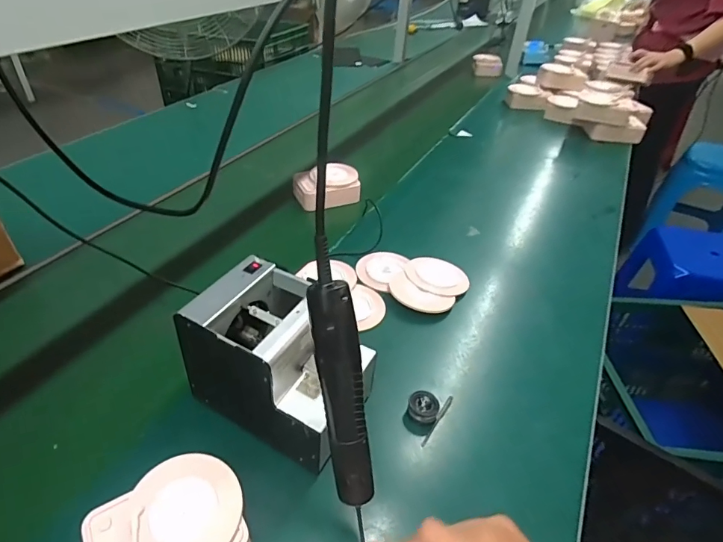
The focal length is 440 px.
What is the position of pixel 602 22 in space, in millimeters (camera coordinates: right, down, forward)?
(1037, -1084, 2040)

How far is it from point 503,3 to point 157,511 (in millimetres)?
2398

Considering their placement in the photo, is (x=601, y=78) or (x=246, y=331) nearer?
(x=246, y=331)

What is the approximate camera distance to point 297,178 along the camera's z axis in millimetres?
907

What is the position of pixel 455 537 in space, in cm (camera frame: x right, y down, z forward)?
(6.9, 20.2, 34.1)

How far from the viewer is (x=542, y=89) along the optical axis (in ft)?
4.35

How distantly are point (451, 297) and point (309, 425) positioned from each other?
0.34 m

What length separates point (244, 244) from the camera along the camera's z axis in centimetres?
78.4

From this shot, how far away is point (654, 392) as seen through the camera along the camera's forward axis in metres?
1.32

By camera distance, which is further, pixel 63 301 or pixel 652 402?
pixel 652 402

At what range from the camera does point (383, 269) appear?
725 millimetres

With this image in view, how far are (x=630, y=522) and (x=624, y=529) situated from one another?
0.03 metres

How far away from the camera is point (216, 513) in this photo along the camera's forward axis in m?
0.38

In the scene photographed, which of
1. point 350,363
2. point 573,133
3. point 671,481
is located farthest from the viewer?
point 573,133

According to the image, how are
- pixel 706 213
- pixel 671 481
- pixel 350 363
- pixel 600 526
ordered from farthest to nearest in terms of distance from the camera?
1. pixel 706 213
2. pixel 600 526
3. pixel 671 481
4. pixel 350 363

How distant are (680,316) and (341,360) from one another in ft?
3.64

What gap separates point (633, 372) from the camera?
1.34 metres

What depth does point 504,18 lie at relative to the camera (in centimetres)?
212.8

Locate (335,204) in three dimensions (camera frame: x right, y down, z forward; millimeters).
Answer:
(-54, -131, 869)

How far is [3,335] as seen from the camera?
65.4 cm

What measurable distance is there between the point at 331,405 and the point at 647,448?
2.623ft

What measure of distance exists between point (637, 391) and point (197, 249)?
1.29 metres

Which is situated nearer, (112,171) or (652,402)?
(112,171)
